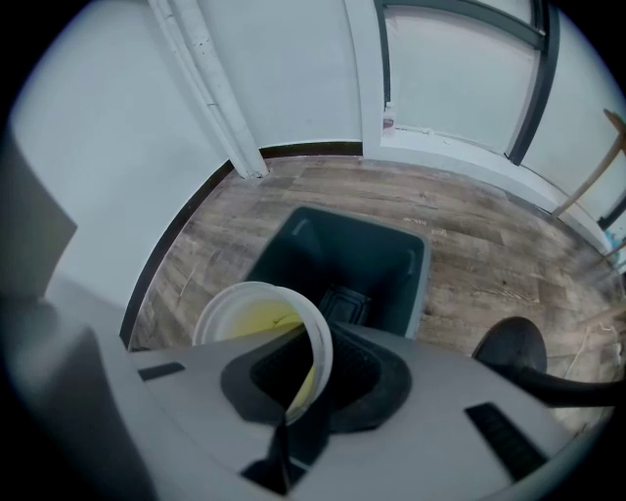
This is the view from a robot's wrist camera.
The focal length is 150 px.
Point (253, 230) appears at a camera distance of 61.0 centimetres.
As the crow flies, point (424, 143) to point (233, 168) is 136.2 centimetres.
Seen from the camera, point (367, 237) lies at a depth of 18.3 centimetres.
